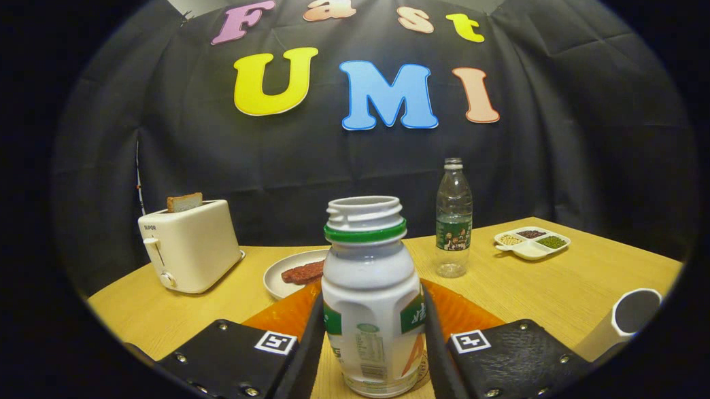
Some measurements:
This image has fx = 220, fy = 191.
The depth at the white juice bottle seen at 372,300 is 89 mm.
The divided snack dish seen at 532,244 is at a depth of 350 mm.
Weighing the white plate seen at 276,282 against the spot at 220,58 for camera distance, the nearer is the white plate seen at 276,282.
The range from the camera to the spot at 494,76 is 668 mm.
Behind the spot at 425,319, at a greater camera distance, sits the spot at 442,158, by 587 mm.
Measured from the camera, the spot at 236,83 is 584 mm away.
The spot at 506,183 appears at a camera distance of 722 mm.
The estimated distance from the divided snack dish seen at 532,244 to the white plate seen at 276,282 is 498 mm.
